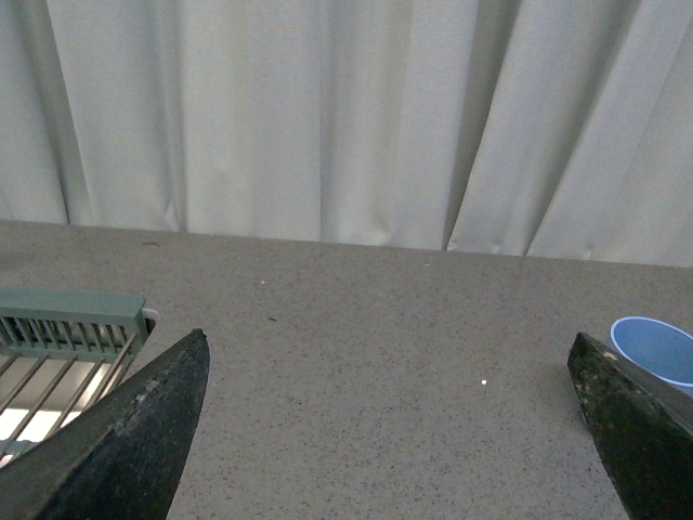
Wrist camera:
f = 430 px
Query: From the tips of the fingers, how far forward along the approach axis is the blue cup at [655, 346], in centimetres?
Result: 22.9 cm
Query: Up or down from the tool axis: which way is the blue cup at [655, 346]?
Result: down
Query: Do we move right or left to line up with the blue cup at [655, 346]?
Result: right
